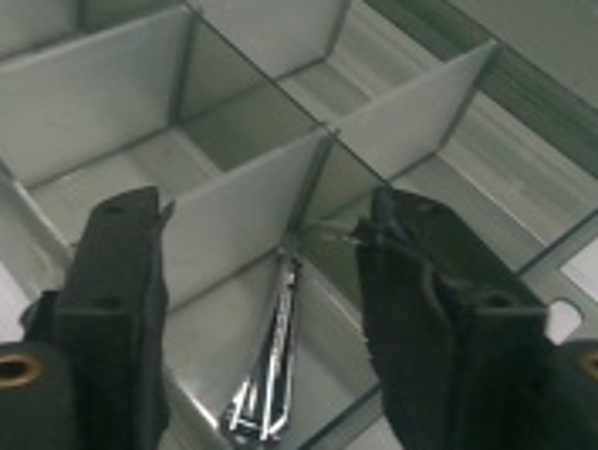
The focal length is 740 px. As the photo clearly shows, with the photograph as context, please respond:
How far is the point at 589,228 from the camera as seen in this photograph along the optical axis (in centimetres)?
16.4

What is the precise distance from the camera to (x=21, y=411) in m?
0.061

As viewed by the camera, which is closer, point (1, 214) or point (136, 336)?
point (136, 336)

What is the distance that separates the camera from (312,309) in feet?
0.590

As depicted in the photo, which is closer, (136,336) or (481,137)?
(136,336)

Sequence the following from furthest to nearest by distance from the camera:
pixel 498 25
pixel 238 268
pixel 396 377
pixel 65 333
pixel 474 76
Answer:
pixel 498 25, pixel 474 76, pixel 238 268, pixel 396 377, pixel 65 333

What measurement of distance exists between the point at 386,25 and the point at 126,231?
151 mm

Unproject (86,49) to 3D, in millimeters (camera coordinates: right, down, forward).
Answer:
(-48, -40, 160)

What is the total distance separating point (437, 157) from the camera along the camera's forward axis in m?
0.225

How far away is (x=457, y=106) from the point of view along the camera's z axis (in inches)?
8.24

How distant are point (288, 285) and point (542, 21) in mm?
167

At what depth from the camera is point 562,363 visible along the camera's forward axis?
7.3cm

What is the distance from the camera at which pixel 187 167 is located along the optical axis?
19.8cm

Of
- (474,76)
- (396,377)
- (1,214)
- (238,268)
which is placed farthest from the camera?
(474,76)

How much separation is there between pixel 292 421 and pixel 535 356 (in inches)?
3.66

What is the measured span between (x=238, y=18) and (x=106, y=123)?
1.77 inches

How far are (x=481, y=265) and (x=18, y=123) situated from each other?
11.6cm

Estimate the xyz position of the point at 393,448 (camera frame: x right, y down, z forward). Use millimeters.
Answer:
(20, 48, 165)

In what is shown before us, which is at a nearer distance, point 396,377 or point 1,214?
point 396,377

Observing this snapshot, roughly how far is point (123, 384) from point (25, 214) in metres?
0.070

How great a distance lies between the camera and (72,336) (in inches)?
2.79

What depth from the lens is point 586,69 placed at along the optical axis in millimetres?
273

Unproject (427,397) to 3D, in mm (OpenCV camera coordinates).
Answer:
(14, 19, 84)
